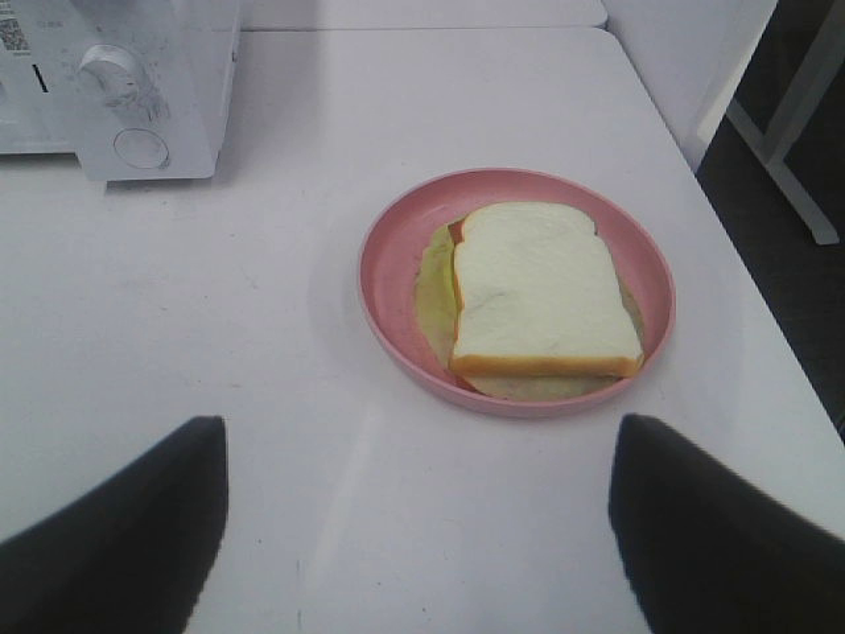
Left of the end effector or right of it, where's the pale bread sandwich seen at (540, 295)? -> The pale bread sandwich seen at (540, 295)? right.
In image terms, is the round pink plate seen at (398, 252) left of the end effector? -> Yes.
Tell me the distance from the viewpoint to the pale bread sandwich seen at (540, 295). Report lengths in meters. -> Roughly 0.392 meters.
